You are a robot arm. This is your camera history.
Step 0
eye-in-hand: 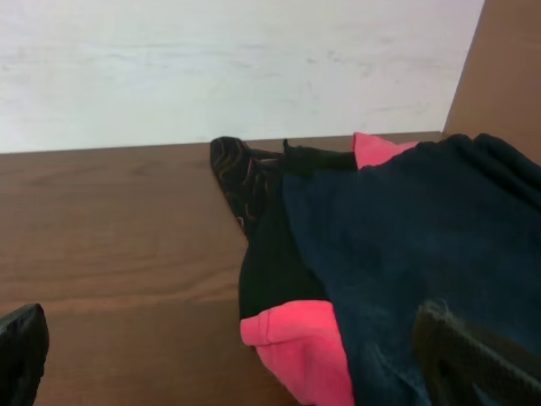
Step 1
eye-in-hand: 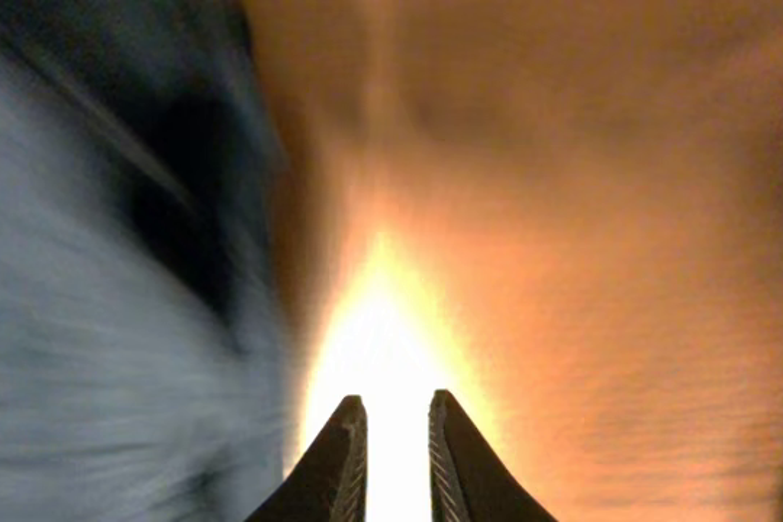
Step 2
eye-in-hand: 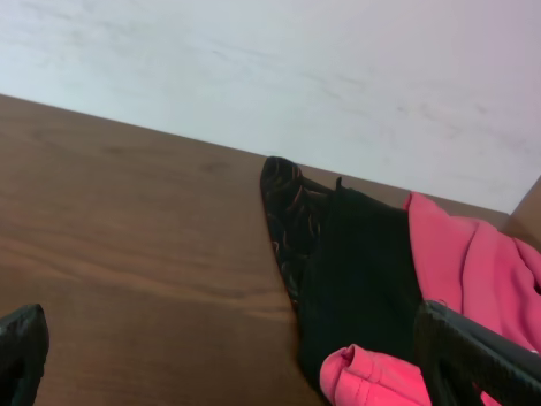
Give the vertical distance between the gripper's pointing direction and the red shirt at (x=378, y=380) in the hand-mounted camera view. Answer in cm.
Estimate: 12.6 centimetres down.
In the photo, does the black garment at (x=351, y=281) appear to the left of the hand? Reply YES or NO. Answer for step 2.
NO
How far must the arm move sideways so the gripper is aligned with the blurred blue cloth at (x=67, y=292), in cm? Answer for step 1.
Something like 12.0 centimetres to the left.
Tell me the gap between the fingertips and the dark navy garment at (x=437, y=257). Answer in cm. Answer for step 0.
That's about 30.9 centimetres.
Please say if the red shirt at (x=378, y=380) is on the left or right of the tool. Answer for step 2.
For the red shirt at (x=378, y=380), it's right.
